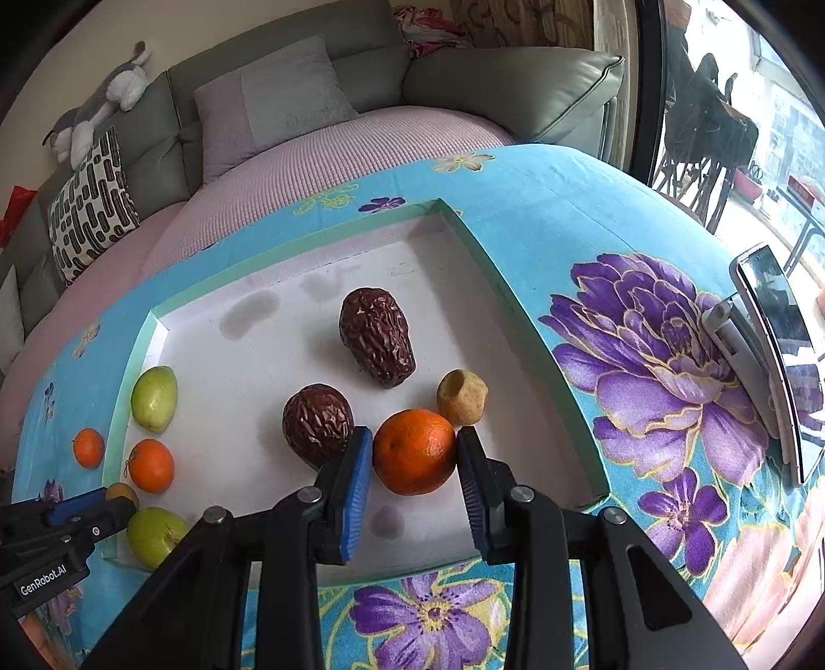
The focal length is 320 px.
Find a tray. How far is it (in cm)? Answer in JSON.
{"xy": [253, 333], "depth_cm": 21.7}
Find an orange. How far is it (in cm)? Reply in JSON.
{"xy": [413, 445], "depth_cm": 11.3}
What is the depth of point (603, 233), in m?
0.21
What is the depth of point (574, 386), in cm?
15.3
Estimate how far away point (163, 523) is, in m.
0.11
